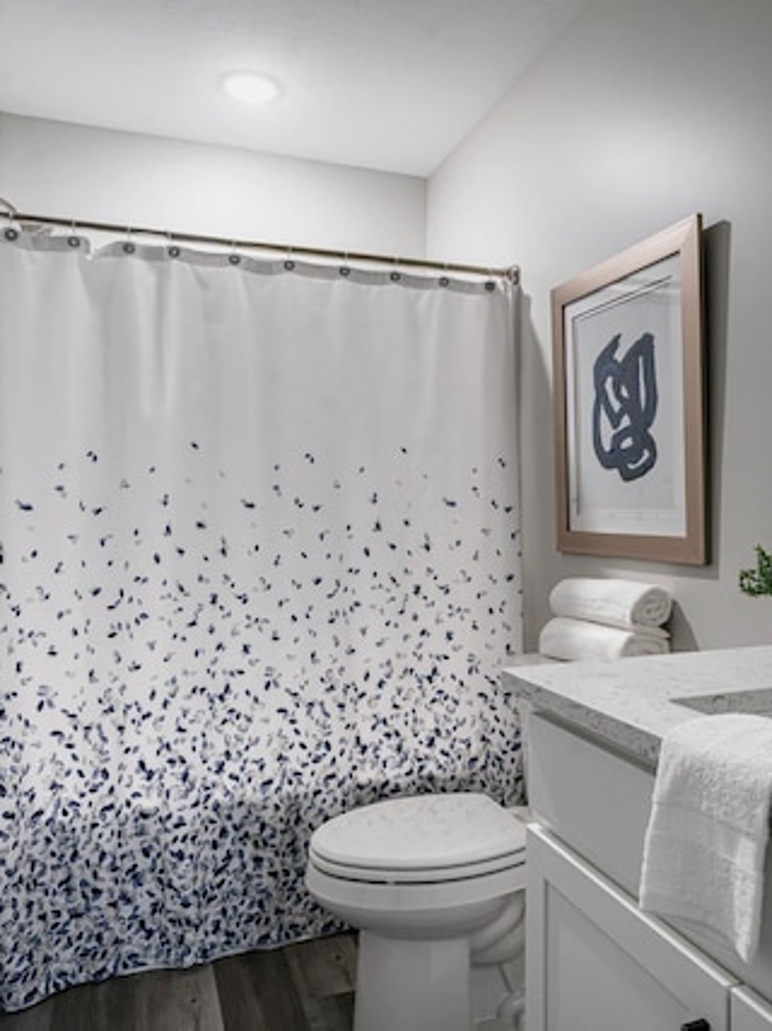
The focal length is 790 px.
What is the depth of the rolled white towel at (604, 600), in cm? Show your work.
Opposite edges: (549, 594), (672, 610)
Physical size ≈ 28.6 cm
Size in the image = sqrt((672 - 549)^2 + (610 - 594)^2) = 124 px
Depth = focal length * physical size / size in the image = 790 * 28.6 / 124 = 182.2 cm
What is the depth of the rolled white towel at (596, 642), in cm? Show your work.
Opposite edges: (538, 638), (670, 647)
Physical size ≈ 30.7 cm
Size in the image = sqrt((670 - 538)^2 + (647 - 638)^2) = 132 px
Depth = focal length * physical size / size in the image = 790 * 30.7 / 132 = 183.7 cm
